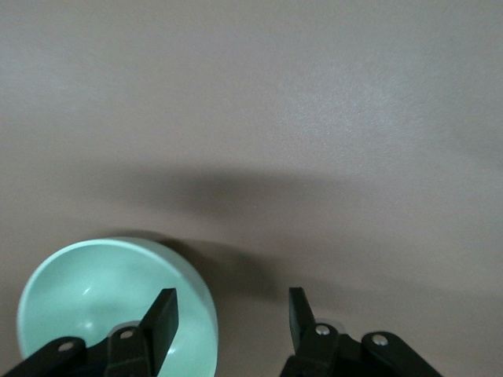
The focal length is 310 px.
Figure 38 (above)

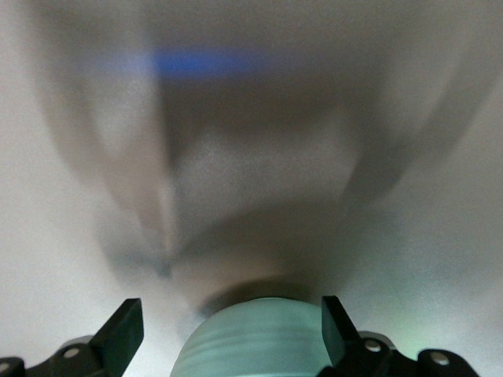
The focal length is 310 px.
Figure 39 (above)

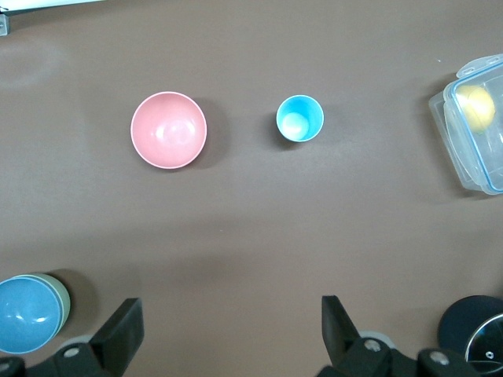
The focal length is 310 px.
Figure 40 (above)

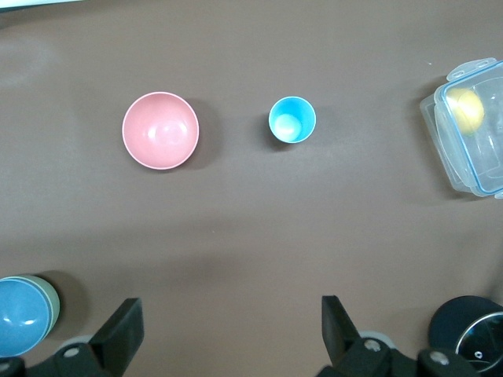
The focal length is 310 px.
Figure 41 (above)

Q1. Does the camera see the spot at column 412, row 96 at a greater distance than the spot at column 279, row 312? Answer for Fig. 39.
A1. no

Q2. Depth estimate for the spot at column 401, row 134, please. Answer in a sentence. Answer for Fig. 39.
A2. From the lens, the spot at column 401, row 134 is about 12.2 cm away.

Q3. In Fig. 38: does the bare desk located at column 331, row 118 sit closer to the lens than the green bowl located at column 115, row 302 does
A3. yes

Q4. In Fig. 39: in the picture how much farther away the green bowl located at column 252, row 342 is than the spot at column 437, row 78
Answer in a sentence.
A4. The green bowl located at column 252, row 342 is farther from the camera than the spot at column 437, row 78 by 4.5 cm.

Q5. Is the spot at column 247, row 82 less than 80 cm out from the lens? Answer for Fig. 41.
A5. yes

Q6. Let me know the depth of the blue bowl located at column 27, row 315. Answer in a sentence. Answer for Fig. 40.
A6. Relative to the camera, the blue bowl located at column 27, row 315 sits at a depth of 57.0 cm.

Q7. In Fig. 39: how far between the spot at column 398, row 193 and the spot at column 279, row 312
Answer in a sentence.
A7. A string stretched from the spot at column 398, row 193 to the spot at column 279, row 312 would measure 9.1 cm.

